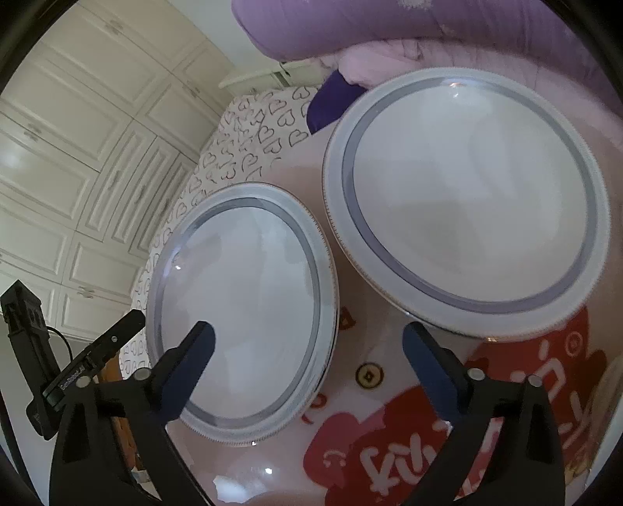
Need the farther of pixel (123, 259) and pixel (377, 424) from the camera. Reply in plain English. Answer: It's pixel (123, 259).
Compared with pixel (432, 366), is pixel (270, 108) closer to the camera? Answer: Nope
in the picture how much farther away pixel (239, 221) is than pixel (365, 456)
I need it in cm. Reply in plain English. Answer: My estimate is 8.8 cm.
how far away is pixel (203, 303) from pixel (123, 259)
I need it in cm. Reply in plain English. Answer: About 161.2 cm, straight-line.
Depth reading at pixel (203, 303)? I need it in cm. Reply in plain English. Answer: Estimated at 20.4 cm.
Q: distance between pixel (239, 221) and pixel (270, 108)? I need it in cm. Reply in plain English. Answer: Looks like 100.0 cm.
